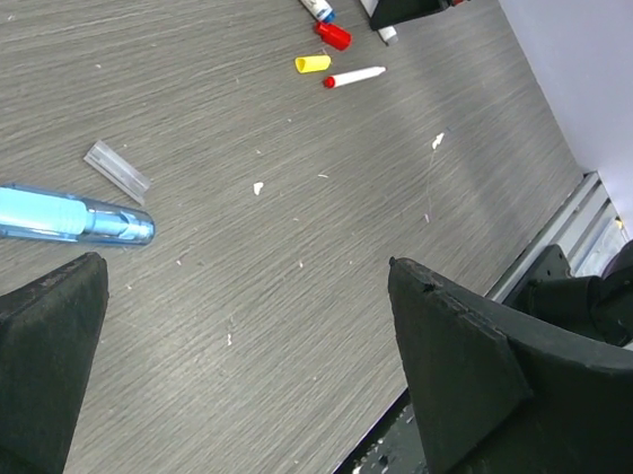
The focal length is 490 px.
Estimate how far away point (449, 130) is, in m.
0.50
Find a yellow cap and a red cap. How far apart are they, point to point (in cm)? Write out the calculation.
Yellow cap: at (309, 64), depth ~ 39.6 cm
Red cap: at (333, 34), depth ~ 41.8 cm
Difference across the image ~ 4.0 cm
Depth difference = 41.8 - 39.6 = 2.2 cm
Straight-line distance = sqrt(difference across the image**2 + depth difference**2) = sqrt(4.0**2 + 2.2**2) = 4.6 cm
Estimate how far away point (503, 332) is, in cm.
8.3
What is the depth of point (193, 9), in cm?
35.3
